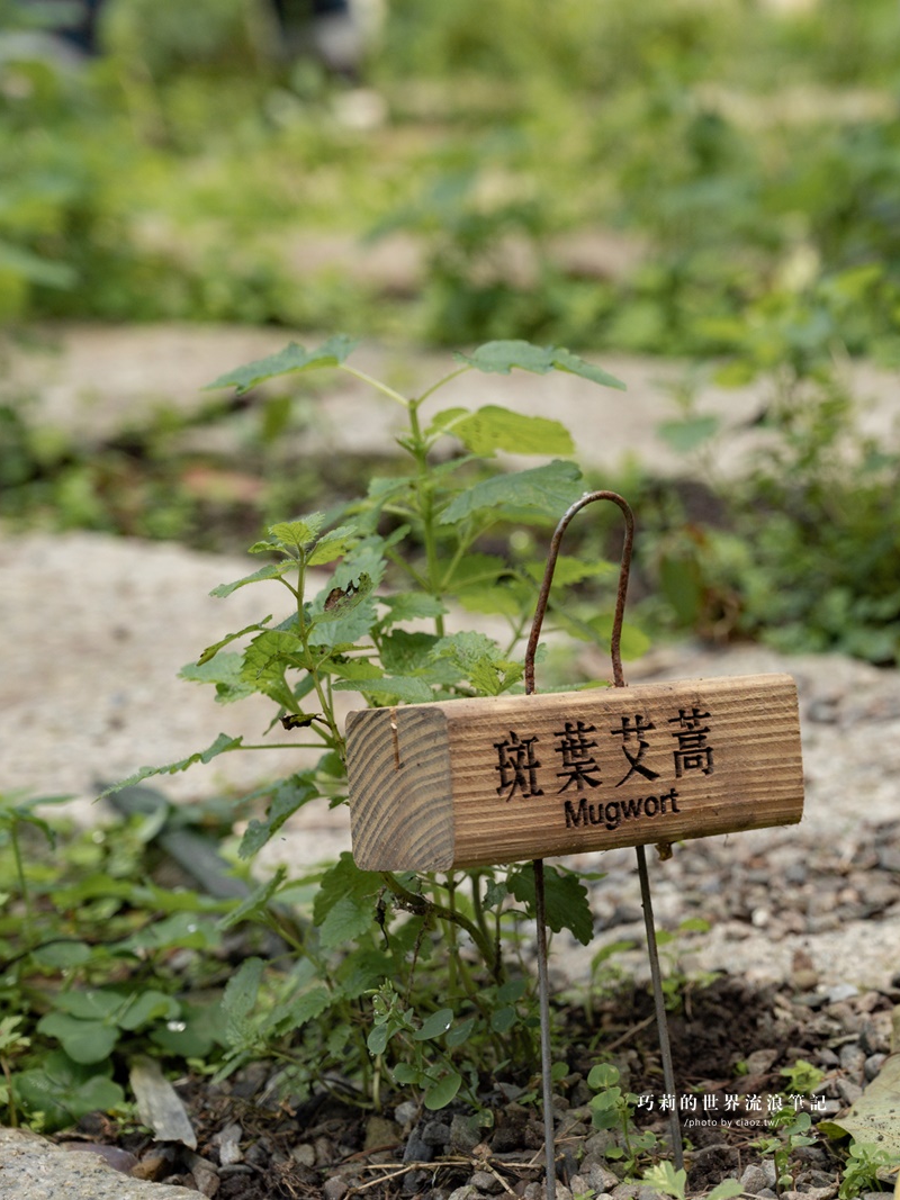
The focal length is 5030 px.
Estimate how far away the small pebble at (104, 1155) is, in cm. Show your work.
Edge pixels: (64, 1143), (132, 1170)
True size ≈ 2.4 cm
Size in the image = √((132 - 64)² + (1170 - 1143)²) = 73 px
Distance = focal length × true size / size in the image = 5030 × 2.4 / 73 = 165.4 cm
